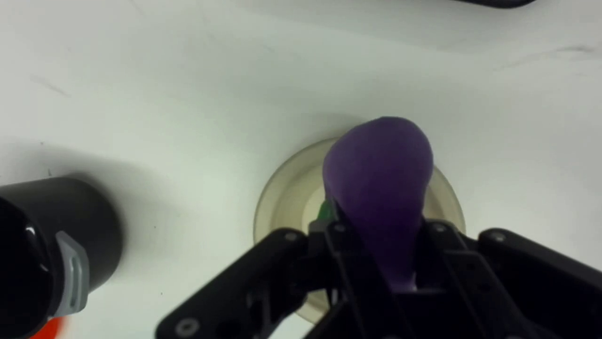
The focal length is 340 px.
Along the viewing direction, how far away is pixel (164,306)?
~0.331 m.
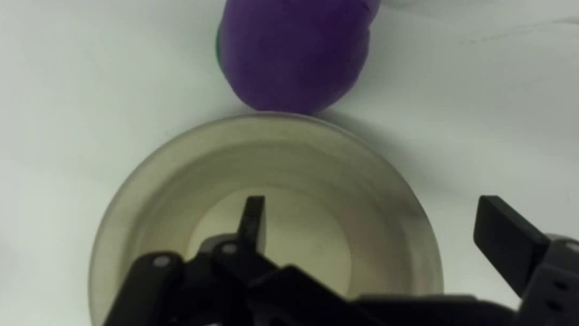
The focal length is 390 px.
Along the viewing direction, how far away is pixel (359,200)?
~0.193 m.
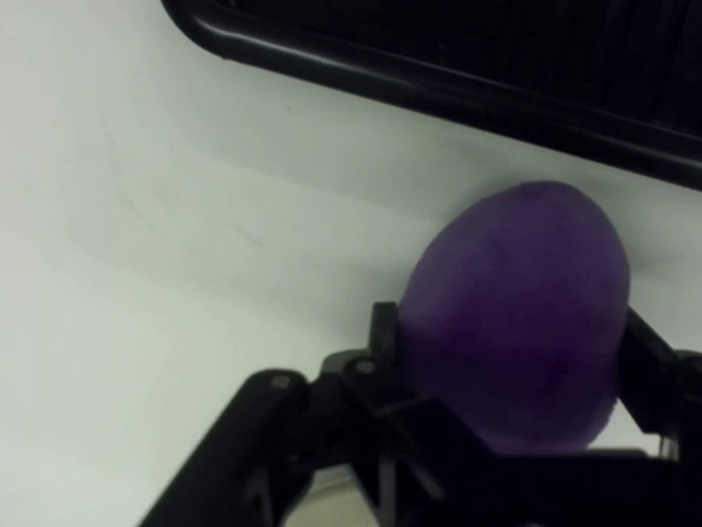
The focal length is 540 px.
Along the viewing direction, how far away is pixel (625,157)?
~0.159 m.
